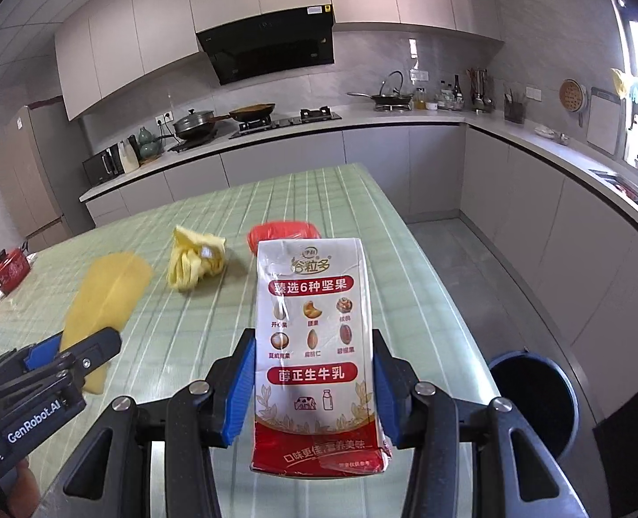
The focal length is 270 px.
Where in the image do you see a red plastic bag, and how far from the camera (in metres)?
(283, 231), 0.306 metres

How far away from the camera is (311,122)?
1535 millimetres

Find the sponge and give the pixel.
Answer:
(106, 293)

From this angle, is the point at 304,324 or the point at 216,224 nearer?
the point at 304,324

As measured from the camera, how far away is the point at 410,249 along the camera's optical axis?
0.325 meters

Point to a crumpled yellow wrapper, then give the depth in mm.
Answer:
(195, 264), 299 mm

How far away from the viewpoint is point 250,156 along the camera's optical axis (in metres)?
1.554

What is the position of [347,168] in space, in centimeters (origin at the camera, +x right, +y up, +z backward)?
(6.4, 20.3, -58.7)

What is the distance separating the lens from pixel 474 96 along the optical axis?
1.689 m

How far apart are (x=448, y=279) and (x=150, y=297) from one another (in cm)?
149.6

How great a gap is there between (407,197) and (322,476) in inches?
75.56

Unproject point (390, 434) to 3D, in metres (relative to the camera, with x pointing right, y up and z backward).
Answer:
(0.021, -0.050, -0.065)

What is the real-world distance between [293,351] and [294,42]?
6.636 ft

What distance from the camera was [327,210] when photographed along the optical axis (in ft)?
1.431

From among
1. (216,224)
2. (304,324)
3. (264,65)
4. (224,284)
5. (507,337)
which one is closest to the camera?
(304,324)

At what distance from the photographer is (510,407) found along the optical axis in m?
0.058

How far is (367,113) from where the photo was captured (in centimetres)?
165.7

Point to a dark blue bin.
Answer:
[533,399]

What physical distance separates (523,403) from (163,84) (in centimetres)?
265.7

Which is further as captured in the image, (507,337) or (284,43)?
(284,43)

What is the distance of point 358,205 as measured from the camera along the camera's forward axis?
434 mm
